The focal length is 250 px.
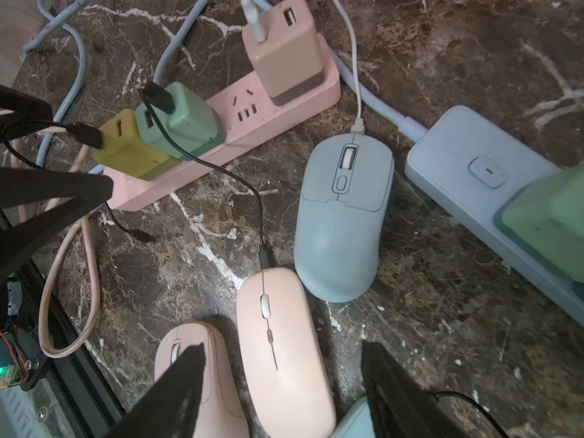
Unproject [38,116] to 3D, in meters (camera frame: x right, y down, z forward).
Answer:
(-0.163, -0.061, 0.151)

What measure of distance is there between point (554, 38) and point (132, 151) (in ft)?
0.942

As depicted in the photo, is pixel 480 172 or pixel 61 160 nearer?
pixel 480 172

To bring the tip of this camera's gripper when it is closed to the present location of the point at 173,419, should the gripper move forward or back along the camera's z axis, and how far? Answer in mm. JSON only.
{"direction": "back", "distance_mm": 25}

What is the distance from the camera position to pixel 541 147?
0.157 metres

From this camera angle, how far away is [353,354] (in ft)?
0.574

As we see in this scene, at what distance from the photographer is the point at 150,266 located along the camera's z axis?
237 millimetres

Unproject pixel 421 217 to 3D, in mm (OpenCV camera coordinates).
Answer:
(88, -1, 172)

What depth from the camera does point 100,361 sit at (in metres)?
0.243

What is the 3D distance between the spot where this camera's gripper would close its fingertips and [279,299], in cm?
7.8

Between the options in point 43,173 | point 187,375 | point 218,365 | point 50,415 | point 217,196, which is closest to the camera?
point 187,375

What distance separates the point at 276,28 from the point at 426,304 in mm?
182

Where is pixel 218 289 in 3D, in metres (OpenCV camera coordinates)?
(-0.065, 0.058, 0.212)

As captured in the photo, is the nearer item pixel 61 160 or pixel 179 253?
pixel 179 253

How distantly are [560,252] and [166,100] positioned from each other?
0.680 ft

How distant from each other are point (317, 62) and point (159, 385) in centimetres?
16.7

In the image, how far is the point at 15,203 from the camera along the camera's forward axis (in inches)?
3.86

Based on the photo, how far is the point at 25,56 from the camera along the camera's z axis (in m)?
0.360

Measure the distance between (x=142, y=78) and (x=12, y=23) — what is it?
32.4 centimetres

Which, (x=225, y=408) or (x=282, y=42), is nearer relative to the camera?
(x=282, y=42)

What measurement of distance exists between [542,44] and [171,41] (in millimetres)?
320

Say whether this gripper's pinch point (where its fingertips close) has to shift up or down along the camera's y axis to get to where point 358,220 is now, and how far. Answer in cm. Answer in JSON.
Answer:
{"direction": "up", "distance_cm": 4.9}

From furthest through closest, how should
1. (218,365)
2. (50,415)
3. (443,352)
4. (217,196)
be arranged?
(50,415) → (217,196) → (218,365) → (443,352)

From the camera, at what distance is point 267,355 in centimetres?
16.7

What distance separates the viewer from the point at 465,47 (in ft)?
0.578

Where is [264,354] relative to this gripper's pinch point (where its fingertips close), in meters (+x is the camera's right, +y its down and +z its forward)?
(-0.016, 0.036, 0.072)

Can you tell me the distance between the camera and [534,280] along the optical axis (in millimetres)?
141
